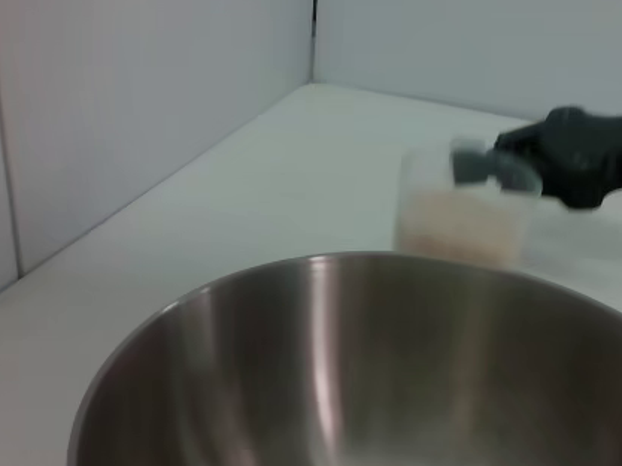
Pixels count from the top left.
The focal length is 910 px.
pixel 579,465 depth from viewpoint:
37.2 centimeters
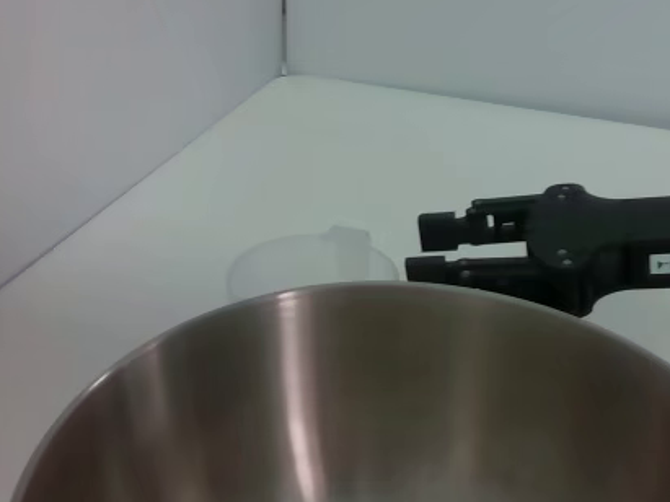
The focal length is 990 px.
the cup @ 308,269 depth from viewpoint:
55.6 centimeters
